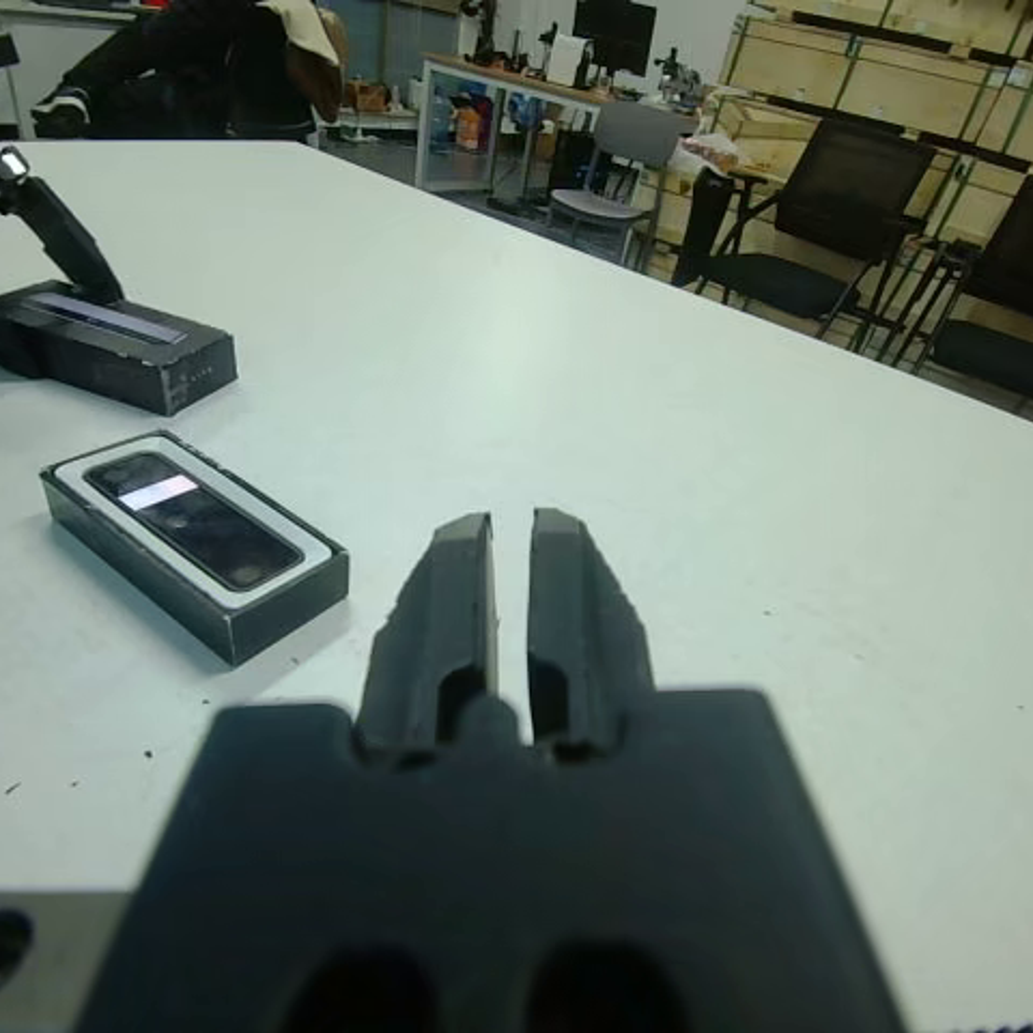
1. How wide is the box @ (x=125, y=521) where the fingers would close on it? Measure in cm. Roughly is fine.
5 cm
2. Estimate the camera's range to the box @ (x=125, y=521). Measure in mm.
213 mm
